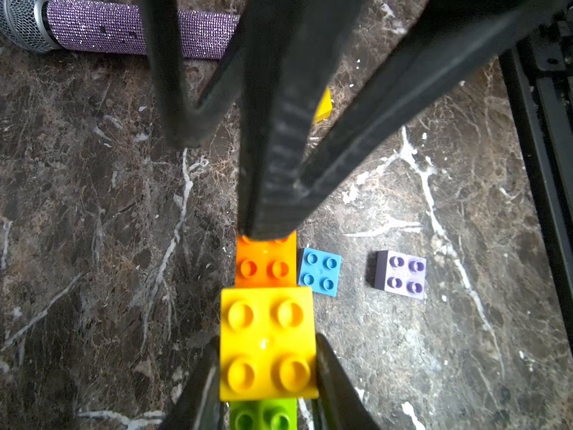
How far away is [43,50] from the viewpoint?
0.225m

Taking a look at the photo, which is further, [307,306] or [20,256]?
[20,256]

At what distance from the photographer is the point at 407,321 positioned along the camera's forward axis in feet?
0.734

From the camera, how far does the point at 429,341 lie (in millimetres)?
222

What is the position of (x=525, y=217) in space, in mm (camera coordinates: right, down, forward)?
(222, 2, 250)

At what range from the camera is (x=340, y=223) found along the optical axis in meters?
0.234

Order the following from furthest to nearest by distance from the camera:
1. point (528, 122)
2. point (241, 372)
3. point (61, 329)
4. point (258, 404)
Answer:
point (528, 122)
point (61, 329)
point (258, 404)
point (241, 372)

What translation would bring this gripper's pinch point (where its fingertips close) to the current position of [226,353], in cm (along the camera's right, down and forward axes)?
(-1.0, -0.6, -1.8)

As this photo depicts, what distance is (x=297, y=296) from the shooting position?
0.084 metres

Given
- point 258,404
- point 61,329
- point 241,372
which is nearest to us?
point 241,372

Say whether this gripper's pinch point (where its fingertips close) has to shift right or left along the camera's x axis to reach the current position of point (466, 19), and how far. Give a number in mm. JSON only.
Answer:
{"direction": "right", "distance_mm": 43}

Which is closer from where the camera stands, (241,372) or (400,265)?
(241,372)

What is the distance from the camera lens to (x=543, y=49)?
0.895 feet

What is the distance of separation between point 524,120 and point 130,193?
40.2cm

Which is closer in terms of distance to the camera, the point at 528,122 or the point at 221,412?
the point at 221,412

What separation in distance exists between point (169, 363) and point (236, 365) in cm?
16.6

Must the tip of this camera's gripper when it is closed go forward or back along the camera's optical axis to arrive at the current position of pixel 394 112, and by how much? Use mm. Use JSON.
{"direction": "back", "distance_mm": 44}

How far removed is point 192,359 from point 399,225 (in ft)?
0.711

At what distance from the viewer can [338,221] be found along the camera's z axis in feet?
0.768

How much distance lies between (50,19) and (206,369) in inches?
12.71

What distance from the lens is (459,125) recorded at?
0.858 feet

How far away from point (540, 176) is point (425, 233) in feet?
0.421

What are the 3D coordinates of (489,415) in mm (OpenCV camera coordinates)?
(162, 151, 216)

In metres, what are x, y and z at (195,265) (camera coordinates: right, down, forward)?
(-0.084, 0.043, 0.215)

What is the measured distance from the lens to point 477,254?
240 millimetres

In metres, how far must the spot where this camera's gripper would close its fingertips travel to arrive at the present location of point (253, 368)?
0.021

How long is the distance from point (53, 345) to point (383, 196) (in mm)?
323
